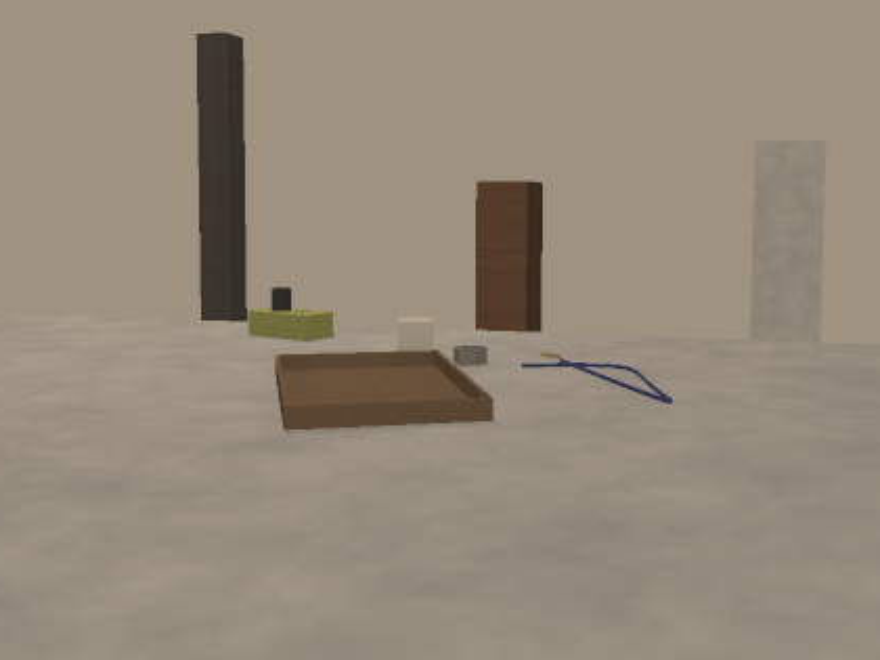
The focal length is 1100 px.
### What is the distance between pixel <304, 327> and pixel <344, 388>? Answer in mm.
278 mm.

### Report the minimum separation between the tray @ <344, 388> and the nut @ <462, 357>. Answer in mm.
23 mm.

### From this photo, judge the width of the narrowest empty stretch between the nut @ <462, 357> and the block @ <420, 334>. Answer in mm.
37 mm.

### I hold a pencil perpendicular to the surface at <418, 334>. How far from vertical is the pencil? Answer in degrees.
90°.

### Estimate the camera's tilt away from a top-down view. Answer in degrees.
83°.

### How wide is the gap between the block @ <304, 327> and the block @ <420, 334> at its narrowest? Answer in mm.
112 mm.

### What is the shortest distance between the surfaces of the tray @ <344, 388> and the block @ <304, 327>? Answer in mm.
180 mm.

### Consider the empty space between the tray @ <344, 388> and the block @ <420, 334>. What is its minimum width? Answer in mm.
63 mm.

